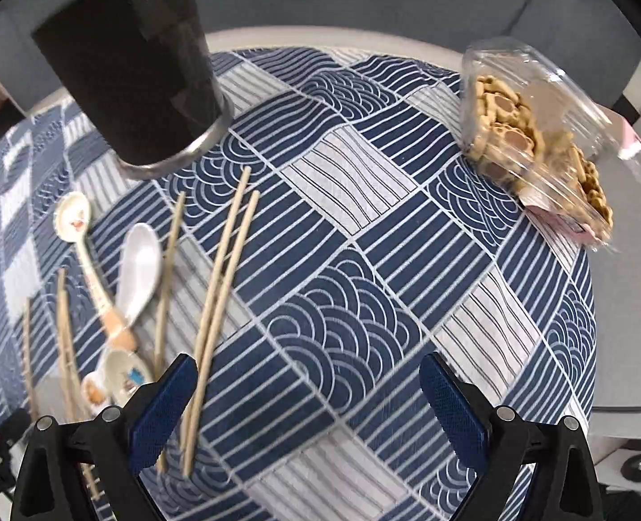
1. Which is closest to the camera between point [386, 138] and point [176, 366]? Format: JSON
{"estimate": "point [176, 366]"}
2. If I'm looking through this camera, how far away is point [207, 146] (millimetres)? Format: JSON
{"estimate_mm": 189}
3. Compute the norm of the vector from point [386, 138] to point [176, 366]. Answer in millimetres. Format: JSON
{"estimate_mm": 207}
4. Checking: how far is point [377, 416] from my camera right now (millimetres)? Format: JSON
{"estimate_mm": 136}
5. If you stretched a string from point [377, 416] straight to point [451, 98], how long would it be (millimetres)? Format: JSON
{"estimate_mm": 287}
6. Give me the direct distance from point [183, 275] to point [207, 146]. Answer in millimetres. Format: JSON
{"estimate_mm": 103}
